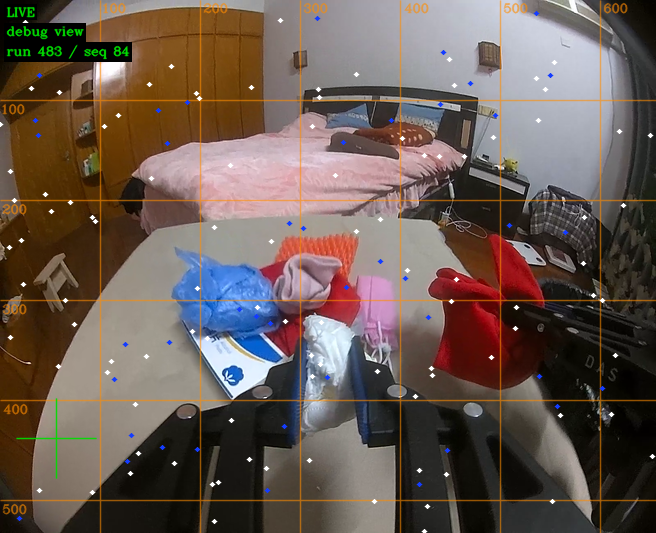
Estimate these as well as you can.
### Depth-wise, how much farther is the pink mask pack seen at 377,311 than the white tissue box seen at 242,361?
About 63 millimetres

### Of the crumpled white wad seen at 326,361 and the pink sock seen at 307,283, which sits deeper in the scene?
The pink sock

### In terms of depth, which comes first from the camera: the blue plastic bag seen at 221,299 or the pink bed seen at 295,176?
The blue plastic bag

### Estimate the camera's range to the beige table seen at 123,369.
About 187 millimetres

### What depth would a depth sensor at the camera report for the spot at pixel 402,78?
About 1701 millimetres

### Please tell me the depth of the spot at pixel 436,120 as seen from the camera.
About 1610 millimetres

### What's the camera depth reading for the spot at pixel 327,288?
About 213 millimetres

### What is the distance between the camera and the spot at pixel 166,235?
About 421 millimetres

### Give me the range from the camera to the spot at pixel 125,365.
About 191 millimetres

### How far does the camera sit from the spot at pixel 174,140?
About 2199 millimetres

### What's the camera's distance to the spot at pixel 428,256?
About 364 millimetres

